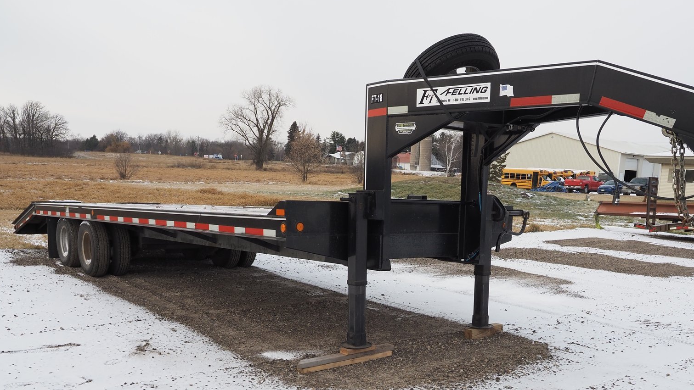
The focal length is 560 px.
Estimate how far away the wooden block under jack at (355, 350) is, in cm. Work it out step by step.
Edge pixels: (339, 349), (375, 348)
Actual size ≈ 29.4 cm
Size in the image = √((375 − 339)² + (349 − 348)²) = 36 px
Distance = focal length × actual size / size in the image = 560 × 29.4 / 36 = 457.3 cm
